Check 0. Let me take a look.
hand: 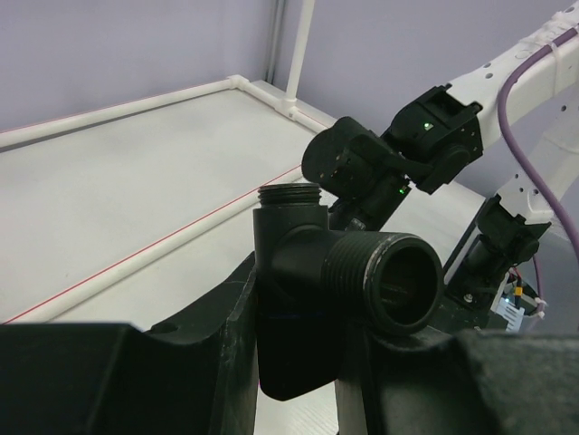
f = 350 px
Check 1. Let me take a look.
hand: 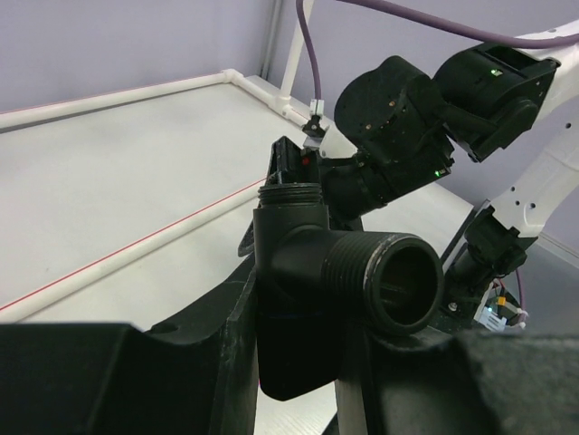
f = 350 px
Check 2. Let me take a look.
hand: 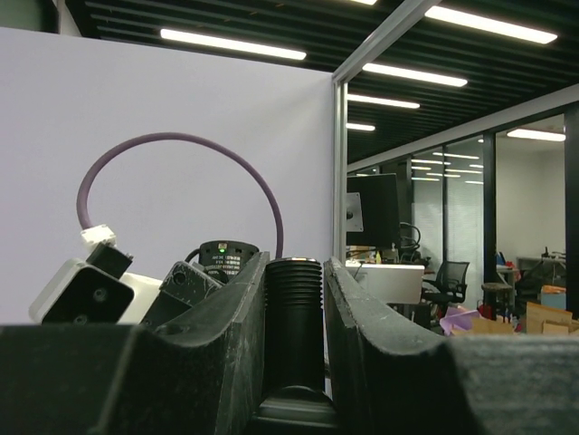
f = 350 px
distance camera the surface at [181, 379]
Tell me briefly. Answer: Roughly 0.047 metres.
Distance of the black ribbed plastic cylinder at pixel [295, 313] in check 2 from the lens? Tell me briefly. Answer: Estimated at 0.125 metres.
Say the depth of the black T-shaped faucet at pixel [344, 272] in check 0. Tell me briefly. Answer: Depth: 0.075 metres.
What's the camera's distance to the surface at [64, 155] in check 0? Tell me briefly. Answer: Maybe 0.641 metres.
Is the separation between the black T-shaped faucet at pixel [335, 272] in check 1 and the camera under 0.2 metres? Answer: Yep
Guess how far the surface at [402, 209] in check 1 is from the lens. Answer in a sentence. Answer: I'd estimate 0.737 metres.
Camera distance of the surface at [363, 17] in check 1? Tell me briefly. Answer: Approximately 0.843 metres.
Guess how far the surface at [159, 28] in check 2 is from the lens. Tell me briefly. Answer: Somewhere near 2.485 metres.
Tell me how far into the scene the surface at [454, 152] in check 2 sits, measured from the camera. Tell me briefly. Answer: About 4.978 metres.
